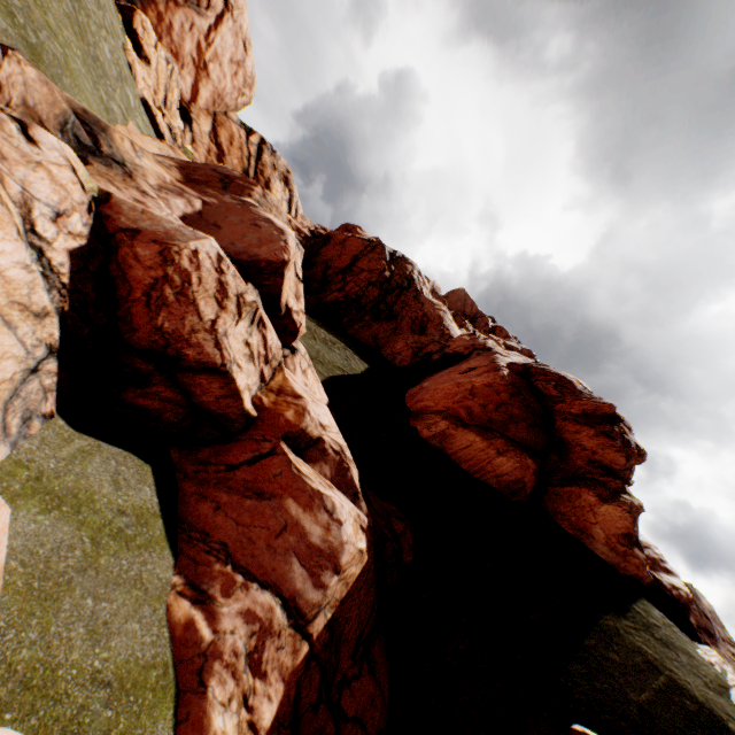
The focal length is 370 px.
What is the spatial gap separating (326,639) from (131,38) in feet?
142

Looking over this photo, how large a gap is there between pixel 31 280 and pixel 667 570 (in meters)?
26.5

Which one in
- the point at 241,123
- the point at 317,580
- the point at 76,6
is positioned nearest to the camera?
the point at 317,580

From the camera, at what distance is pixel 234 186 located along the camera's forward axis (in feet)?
52.5

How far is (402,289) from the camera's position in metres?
37.8

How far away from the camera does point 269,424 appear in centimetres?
1166

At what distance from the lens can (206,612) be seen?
7.80m

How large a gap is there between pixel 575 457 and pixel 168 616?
20.0m

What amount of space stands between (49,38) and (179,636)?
764 inches

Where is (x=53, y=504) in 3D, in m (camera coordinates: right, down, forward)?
(-5.85, 2.56, 6.85)

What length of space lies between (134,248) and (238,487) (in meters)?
6.66

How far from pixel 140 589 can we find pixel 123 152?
13438mm

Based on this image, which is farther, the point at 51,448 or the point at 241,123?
the point at 241,123

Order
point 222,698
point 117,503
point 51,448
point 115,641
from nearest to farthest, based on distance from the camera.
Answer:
point 115,641
point 222,698
point 51,448
point 117,503

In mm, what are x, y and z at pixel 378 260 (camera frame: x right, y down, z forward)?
(1115, -10975, 37562)

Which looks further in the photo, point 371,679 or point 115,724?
point 371,679

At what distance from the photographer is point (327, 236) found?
129ft

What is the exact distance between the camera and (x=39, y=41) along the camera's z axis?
12.2 m

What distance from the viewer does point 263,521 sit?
9695mm

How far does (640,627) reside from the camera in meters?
13.9

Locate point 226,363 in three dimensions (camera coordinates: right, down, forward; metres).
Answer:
(-4.00, -0.11, 10.44)

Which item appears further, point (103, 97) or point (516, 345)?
point (516, 345)

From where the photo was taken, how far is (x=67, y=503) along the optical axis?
709 centimetres
